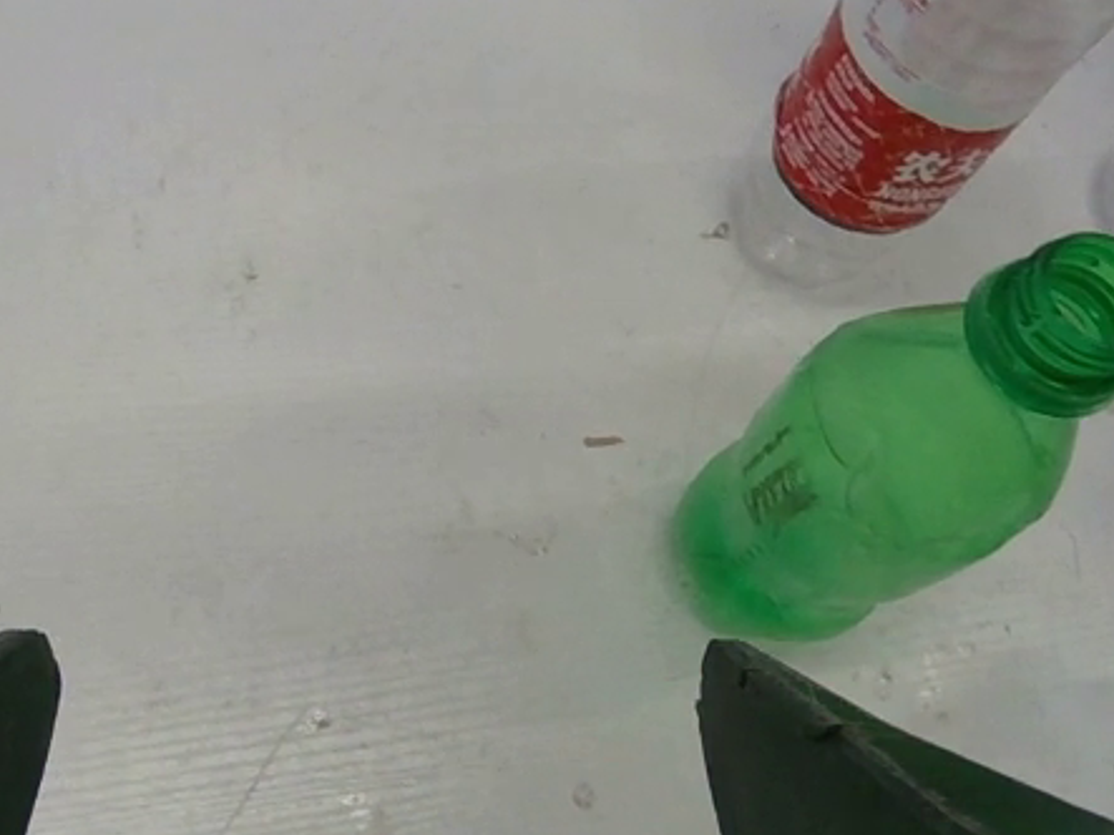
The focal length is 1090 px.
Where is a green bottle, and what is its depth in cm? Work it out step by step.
Location: (893, 464)
Endpoints: (863, 317), (987, 554)
Apparent size = sqrt((987 - 863)^2 + (554 - 317)^2) = 267 px
Real size ≈ 5.6 cm
Depth = focal length * real size / apparent size = 1090 * 5.6 / 267 = 22.9 cm
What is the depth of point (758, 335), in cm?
36.2
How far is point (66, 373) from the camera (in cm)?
33.3
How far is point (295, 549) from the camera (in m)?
0.323
